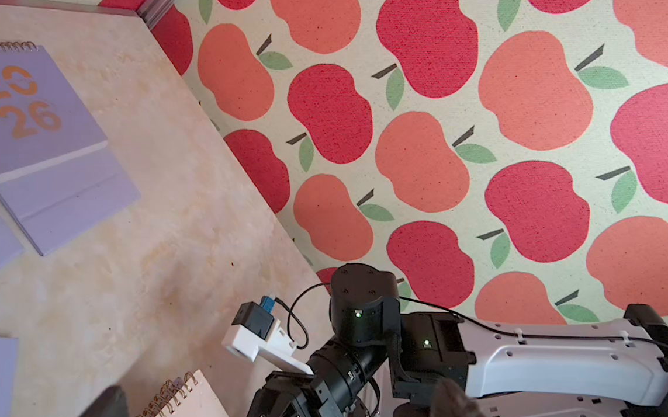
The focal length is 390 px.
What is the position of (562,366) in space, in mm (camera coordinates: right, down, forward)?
(218, 143, 436)

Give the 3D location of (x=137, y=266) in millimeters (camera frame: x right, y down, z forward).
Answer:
(-223, 61, 419)

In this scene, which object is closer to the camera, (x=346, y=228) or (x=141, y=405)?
(x=141, y=405)

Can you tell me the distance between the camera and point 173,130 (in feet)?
1.934

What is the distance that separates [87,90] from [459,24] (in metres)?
0.579

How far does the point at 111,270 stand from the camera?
1.267ft

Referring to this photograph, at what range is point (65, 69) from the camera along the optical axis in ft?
1.476

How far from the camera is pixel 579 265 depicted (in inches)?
30.49

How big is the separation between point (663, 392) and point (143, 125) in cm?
65.1

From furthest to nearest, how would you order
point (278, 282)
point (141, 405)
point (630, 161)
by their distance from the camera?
point (630, 161)
point (278, 282)
point (141, 405)

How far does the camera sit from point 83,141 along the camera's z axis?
413 mm

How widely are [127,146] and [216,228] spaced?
0.552 ft

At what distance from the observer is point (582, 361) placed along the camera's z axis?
1.429ft

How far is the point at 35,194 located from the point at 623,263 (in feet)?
2.910

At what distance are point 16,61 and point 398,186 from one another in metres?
0.625

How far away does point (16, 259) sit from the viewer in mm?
307

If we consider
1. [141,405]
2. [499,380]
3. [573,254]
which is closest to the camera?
[141,405]

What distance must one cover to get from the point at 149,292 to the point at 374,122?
487 mm

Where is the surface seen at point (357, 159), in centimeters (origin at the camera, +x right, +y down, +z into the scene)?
(3.9, -9.2, 76.9)

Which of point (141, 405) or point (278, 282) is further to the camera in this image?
point (278, 282)

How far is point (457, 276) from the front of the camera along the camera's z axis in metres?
0.819

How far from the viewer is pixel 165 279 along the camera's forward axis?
44.4 cm
